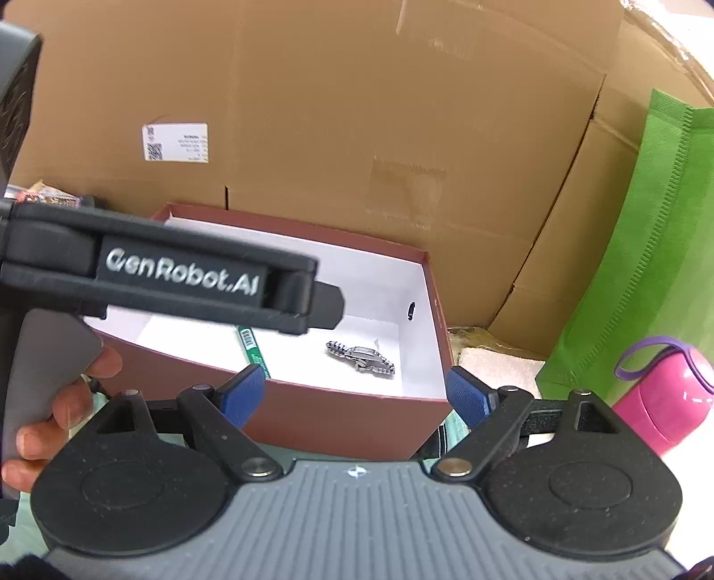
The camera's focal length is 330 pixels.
Kindly provide the distance between the box at (344, 415) and the watch at (363, 357). (Unit: centimeters)
Around 12.5 centimeters.
Estimate depth: the watch at (363, 357). (Unit: centimeters)
That's 32.6 centimeters.
how much deeper in the frame is the surface at (517, 145) than the box at (344, 415)
(Unit: centimeters)
About 5.9 centimeters.
Which one is closer up, the surface at (419, 62) or the pen at (255, 348)?
It's the surface at (419, 62).
